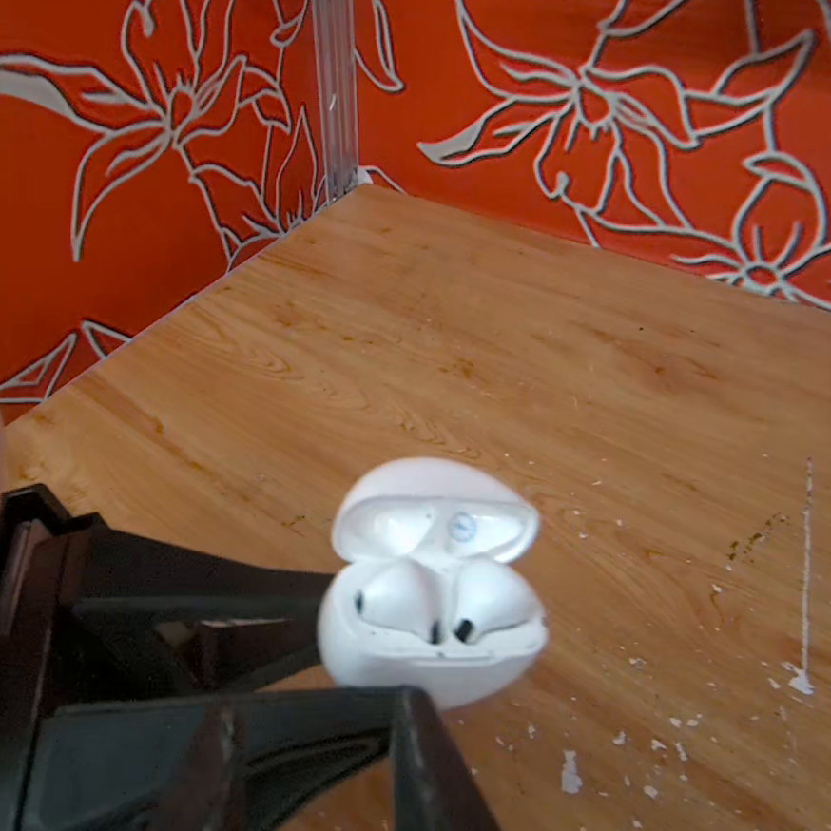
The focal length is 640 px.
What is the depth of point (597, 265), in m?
0.669
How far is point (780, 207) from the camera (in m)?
0.595
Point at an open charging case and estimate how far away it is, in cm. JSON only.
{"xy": [427, 655], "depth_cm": 12.9}
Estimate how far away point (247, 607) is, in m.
0.150
